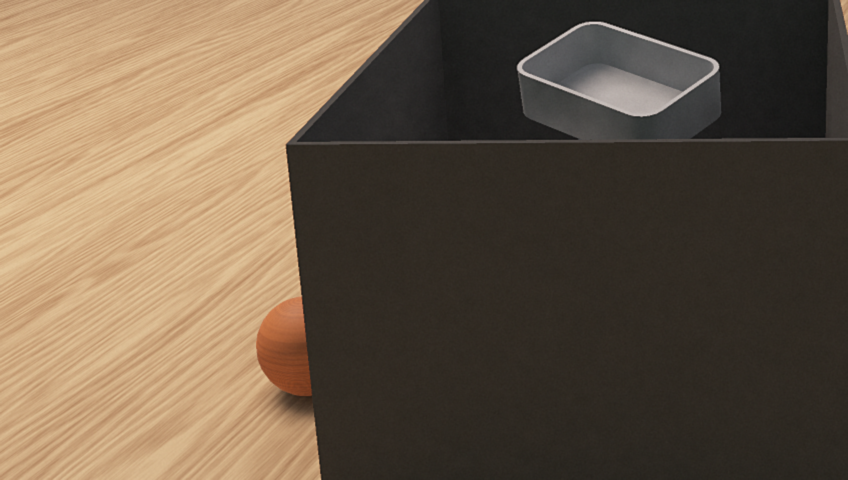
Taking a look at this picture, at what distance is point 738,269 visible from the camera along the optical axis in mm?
785

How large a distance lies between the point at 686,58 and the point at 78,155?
2.629ft

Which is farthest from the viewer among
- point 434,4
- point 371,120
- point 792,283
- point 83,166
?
point 83,166

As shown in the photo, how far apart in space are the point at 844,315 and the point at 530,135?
452 millimetres

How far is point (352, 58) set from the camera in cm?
192.9

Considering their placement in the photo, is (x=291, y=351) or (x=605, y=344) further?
(x=291, y=351)

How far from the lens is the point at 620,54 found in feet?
3.480

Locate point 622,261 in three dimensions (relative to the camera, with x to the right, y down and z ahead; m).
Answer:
(0.104, 0.011, 0.797)

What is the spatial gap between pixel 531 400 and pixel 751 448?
12.1 cm

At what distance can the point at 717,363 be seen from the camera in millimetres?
806

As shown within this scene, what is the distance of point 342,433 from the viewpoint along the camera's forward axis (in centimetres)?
86.9

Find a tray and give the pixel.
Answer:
(620, 83)

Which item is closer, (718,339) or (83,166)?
(718,339)

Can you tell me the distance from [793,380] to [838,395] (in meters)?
0.024

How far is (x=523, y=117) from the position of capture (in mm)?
1194

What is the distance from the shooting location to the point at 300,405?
101.4cm

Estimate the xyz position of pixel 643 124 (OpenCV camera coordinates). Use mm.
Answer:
(138, -73, 960)

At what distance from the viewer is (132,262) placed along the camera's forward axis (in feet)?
4.239
